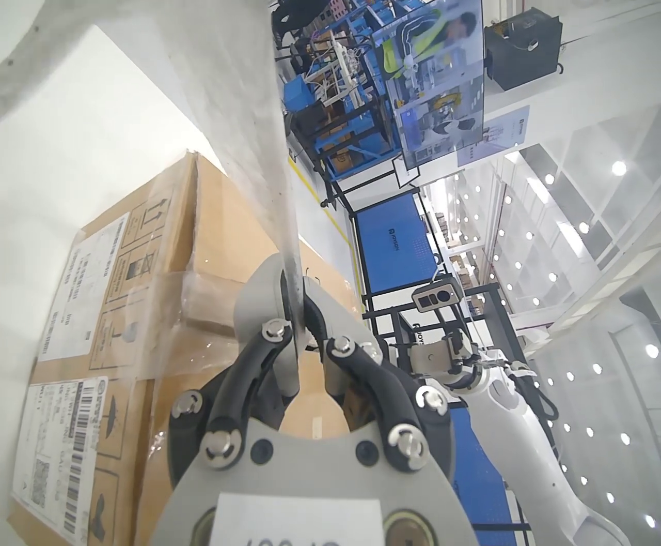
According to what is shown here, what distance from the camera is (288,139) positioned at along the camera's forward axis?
8.314ft

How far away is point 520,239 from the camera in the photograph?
4576 millimetres

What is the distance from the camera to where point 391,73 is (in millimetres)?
1972

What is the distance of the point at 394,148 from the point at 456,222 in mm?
2757

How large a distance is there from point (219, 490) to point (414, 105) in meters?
2.85

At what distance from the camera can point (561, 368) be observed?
4.28m

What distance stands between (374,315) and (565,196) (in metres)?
4.72

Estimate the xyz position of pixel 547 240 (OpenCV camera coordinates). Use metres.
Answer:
(4.002, -0.638, 4.071)

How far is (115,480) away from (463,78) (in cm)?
295.4

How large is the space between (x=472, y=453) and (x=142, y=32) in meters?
3.95

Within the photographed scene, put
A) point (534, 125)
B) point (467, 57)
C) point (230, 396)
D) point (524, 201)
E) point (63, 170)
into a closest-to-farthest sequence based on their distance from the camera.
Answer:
1. point (230, 396)
2. point (63, 170)
3. point (467, 57)
4. point (534, 125)
5. point (524, 201)

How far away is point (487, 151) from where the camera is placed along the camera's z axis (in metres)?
3.23

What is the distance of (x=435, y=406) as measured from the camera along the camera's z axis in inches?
2.69

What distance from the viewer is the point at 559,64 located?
254.3cm

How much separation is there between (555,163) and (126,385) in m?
5.28

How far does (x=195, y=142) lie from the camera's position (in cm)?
39.4

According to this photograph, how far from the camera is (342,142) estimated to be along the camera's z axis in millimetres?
2796

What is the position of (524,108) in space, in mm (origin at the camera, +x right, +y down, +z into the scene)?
(2511, -2034, 2761)

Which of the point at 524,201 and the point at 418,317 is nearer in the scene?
the point at 418,317

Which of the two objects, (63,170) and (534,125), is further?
(534,125)

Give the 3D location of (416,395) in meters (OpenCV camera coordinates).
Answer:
(0.030, 0.034, 0.071)

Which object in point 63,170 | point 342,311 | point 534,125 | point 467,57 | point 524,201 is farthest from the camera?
point 524,201

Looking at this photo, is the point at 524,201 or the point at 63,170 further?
the point at 524,201
